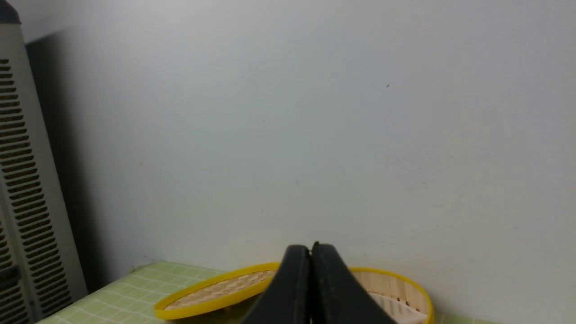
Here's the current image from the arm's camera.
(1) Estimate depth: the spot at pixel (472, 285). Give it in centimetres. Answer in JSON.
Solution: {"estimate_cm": 67.3}
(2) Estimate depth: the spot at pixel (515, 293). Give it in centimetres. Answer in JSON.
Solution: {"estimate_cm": 63.7}
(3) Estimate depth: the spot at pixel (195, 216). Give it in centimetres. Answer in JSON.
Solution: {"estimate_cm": 101.6}
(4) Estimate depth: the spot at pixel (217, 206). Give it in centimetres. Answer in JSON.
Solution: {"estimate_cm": 96.1}
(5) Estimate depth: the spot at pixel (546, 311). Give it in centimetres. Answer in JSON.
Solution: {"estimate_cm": 61.9}
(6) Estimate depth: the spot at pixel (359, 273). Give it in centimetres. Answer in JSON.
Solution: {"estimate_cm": 76.2}
